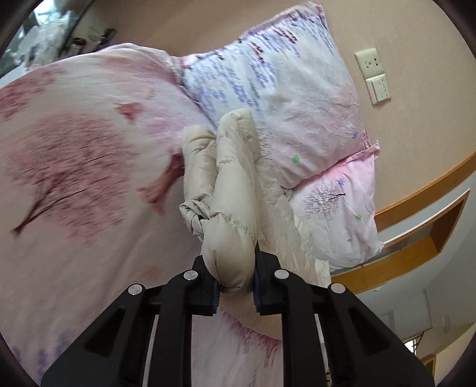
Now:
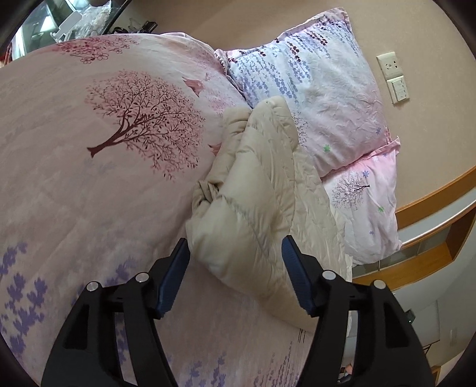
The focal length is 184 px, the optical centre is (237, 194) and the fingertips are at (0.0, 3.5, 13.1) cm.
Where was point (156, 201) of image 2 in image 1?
[80, 272]
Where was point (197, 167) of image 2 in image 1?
[123, 222]
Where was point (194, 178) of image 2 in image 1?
[119, 235]
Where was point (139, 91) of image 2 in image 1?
[58, 141]
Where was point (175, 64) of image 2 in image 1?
[109, 87]
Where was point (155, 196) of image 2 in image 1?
[77, 267]
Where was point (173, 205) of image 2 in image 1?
[97, 273]
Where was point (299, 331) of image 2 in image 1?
[266, 353]
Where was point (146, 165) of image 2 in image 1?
[64, 236]
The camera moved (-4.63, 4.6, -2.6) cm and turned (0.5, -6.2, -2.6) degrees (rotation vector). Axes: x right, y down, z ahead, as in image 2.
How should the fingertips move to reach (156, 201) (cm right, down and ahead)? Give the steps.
Same point in image 1: (80, 272)
Lens distortion: too large to triangulate
Depth by eye ≈ 12.1 cm
Right of the camera ≈ -5.7 cm
Down from the camera ≈ 0.5 cm
Offset = (right, down, depth) - fingertips = (-5.7, 0.5, 12.1) - (0.0, 3.5, 13.1) = (-5.7, -3.0, -1.0) cm
If I closed now, would that point be between the fingertips? no
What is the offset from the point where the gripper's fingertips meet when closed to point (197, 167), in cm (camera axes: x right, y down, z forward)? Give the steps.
Same point in image 1: (123, 222)
Lens distortion: too large to triangulate
Depth by eye ≈ 16.9 cm
Right of the camera = (x - centre x) · depth / focal length = (197 - 237) · 16.9 / 184 = -3.7 cm
Down from the camera = (y - centre y) · depth / focal length = (167 - 194) · 16.9 / 184 = -2.5 cm
Offset = (right, down, depth) - fingertips = (-3.7, -2.5, 16.9) - (0.0, 3.5, 13.1) = (-3.7, -6.0, 3.8) cm
If I closed now, would that point be between the fingertips? no
